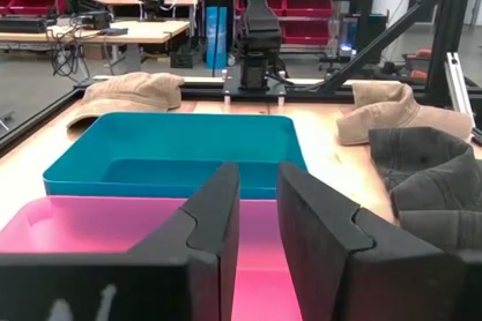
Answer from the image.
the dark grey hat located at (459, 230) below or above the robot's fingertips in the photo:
Below.
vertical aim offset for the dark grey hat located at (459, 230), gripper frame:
14.5 centimeters down.
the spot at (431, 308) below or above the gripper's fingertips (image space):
Below.
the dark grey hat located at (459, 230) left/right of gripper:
Right.
